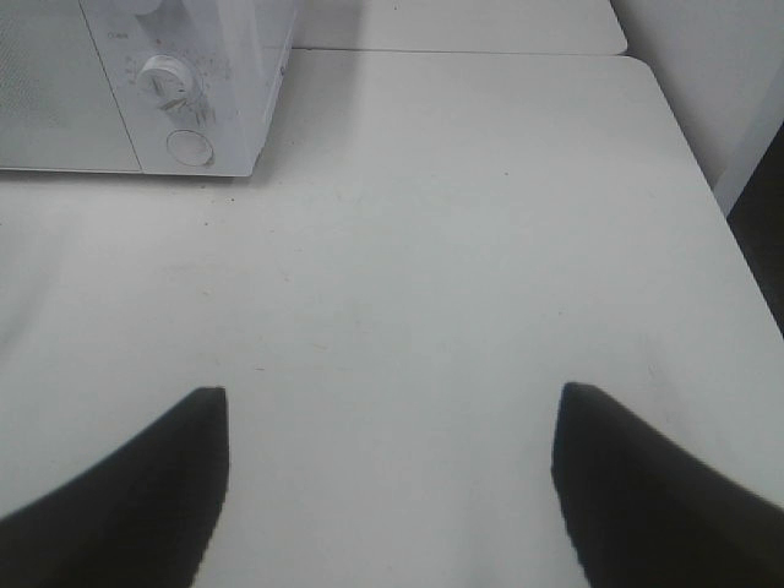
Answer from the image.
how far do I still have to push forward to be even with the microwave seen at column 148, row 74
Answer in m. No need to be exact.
0.36m
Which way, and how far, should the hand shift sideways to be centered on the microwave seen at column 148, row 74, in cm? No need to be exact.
left 16cm
